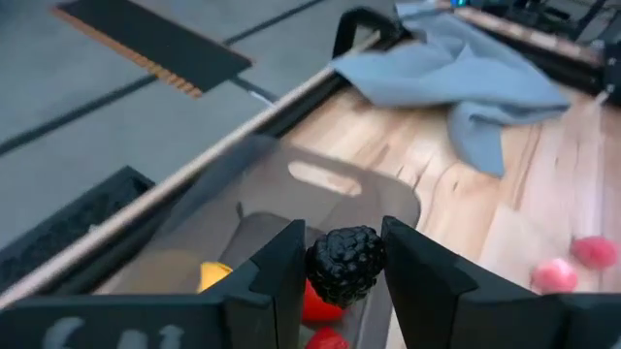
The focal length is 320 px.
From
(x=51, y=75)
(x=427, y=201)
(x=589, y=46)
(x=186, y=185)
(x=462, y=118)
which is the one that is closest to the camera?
(x=186, y=185)

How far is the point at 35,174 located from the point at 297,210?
1.564 metres

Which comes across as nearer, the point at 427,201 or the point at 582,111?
the point at 427,201

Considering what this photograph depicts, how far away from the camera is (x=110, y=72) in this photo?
1829 mm

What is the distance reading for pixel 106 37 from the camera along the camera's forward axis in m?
2.068

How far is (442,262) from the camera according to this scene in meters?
0.071

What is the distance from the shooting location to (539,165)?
0.370 meters

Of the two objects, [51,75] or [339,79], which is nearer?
[339,79]

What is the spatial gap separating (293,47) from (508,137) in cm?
204.7

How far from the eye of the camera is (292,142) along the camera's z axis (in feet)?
1.145

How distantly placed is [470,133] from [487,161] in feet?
0.123

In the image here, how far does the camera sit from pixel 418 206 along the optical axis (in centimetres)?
20.5

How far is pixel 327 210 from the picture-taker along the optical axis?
261mm

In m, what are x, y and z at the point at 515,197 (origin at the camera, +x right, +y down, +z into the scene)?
(0.215, 0.021, 0.332)

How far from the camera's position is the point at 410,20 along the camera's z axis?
0.531 metres

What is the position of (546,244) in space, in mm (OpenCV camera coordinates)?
(222, 64, 296)

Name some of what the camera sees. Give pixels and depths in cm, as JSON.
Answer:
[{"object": "dark berry", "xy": [345, 264], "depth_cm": 9.2}]

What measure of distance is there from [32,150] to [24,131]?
0.158 meters
